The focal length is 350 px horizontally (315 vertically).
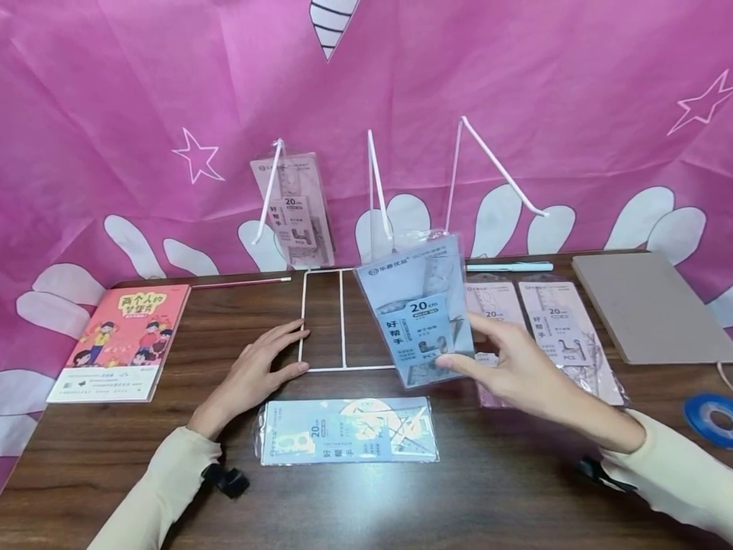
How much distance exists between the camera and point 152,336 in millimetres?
554

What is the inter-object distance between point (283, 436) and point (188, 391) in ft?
0.555

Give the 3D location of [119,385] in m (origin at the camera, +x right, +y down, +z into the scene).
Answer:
(-0.369, 0.184, 0.498)

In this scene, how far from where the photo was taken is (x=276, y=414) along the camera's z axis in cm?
46.7

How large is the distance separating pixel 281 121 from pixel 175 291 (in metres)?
0.397

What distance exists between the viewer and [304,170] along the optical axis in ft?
1.451

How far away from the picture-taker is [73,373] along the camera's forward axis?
1.684 ft

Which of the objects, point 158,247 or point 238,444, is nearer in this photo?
point 238,444

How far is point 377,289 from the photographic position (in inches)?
11.73

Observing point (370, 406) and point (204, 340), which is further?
point (204, 340)

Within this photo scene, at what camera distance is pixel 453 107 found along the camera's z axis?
0.436 meters

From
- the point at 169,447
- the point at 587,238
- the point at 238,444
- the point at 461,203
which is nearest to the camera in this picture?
the point at 169,447

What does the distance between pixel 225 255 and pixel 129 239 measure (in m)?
0.159

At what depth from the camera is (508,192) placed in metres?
0.545

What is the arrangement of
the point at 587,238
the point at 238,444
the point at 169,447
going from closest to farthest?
the point at 169,447
the point at 238,444
the point at 587,238

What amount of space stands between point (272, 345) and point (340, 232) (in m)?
0.225

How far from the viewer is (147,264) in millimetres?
609

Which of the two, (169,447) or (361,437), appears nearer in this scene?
(169,447)

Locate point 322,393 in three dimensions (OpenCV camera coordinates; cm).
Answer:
(-6.3, 18.8, 49.9)

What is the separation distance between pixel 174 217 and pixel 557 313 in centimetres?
60.5

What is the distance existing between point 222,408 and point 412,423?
0.243m

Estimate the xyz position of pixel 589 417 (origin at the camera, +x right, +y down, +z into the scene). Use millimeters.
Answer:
(190, 135, 319)

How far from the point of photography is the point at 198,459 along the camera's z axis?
38.7 centimetres
